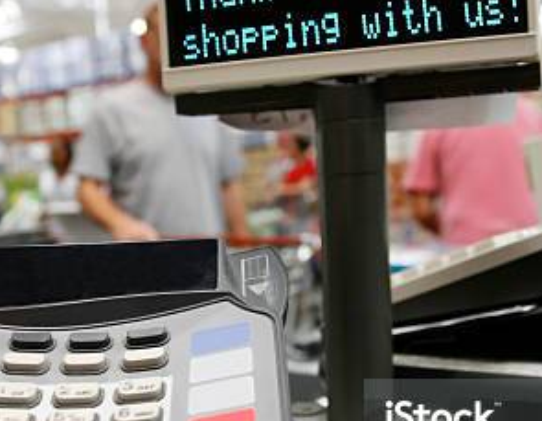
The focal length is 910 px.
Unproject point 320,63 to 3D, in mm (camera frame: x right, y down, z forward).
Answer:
(40, -119, 757)

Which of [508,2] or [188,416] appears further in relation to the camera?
[508,2]

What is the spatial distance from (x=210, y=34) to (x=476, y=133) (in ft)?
6.83

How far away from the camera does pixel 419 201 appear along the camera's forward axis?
9.86ft

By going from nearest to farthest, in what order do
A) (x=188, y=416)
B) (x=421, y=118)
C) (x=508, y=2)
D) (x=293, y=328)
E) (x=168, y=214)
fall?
(x=188, y=416), (x=508, y=2), (x=421, y=118), (x=293, y=328), (x=168, y=214)

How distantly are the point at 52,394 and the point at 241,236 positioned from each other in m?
2.50

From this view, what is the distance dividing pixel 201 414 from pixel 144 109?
2293mm

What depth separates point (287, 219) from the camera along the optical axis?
5.08 m

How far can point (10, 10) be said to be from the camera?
38.9ft

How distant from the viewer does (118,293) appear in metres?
0.61

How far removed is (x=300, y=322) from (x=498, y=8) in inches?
52.5

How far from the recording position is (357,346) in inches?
30.7

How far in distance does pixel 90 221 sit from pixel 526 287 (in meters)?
1.98

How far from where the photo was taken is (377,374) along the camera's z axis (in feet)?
2.58

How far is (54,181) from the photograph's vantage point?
713 cm

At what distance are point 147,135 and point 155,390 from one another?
7.32 ft

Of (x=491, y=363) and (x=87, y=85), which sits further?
(x=87, y=85)

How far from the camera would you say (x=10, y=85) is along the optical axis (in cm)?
889

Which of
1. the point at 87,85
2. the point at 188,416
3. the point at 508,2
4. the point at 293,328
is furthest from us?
the point at 87,85

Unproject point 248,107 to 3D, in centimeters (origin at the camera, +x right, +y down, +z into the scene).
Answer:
(-2, -9, 82)

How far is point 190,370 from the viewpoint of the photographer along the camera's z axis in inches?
21.2

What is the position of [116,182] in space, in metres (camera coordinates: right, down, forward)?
(-0.47, -0.08, 2.77)

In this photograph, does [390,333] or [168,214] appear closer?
[390,333]
